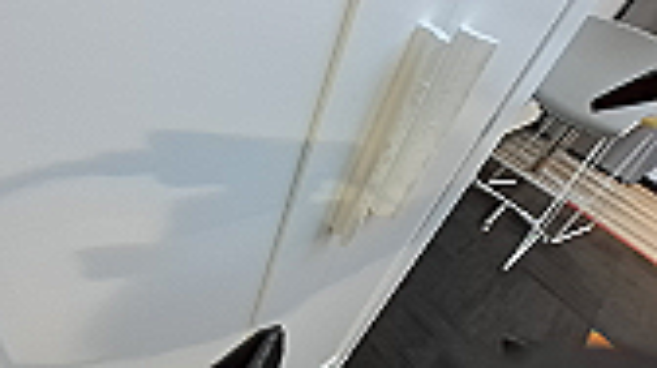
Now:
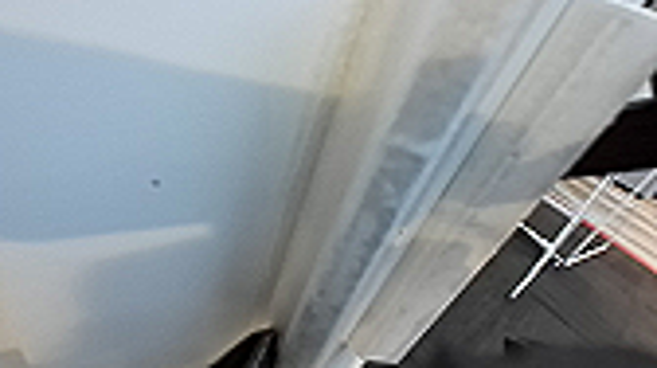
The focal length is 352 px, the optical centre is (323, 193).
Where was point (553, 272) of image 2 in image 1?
[541, 248]
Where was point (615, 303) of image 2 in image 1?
[596, 275]
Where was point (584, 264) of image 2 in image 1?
[570, 243]
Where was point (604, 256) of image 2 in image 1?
[588, 236]
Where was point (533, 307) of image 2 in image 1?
[523, 278]
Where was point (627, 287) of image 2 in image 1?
[607, 262]
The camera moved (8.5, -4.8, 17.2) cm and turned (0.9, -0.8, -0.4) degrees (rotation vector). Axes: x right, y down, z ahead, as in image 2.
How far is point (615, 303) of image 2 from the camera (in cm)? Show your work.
Match in image 1: (596, 275)
Lens distortion: small
With the camera's turn undone = (596, 275) rotated by (-0.9, 0.8, 0.4) degrees = (604, 284)
Disparity in y = 284 − 303 = -19 px
Pixels from centre = 284 − 193 = 91 px
Depth = (focal length × move down − pixels from centre × move ahead) ÷ disparity = (352 × (-4.8) − 91 × 17.2) ÷ (-19) = (-1689.6 − 1565.2) ÷ (-19) = -3254.8 ÷ (-19) = 171.3 cm
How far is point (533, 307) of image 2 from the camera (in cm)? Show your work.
Match in image 1: (523, 278)
Lens distortion: small
With the camera's turn undone = (523, 278) rotated by (-0.9, 0.8, 0.4) degrees = (530, 286)
Disparity in y = 286 − 307 = -21 px
Pixels from centre = 286 − 193 = 93 px
Depth = (focal length × move down − pixels from centre × move ahead) ÷ disparity = (352 × (-4.8) − 93 × 17.2) ÷ (-21) = (-1689.6 − 1599.6) ÷ (-21) = -3289.2 ÷ (-21) = 156.6 cm
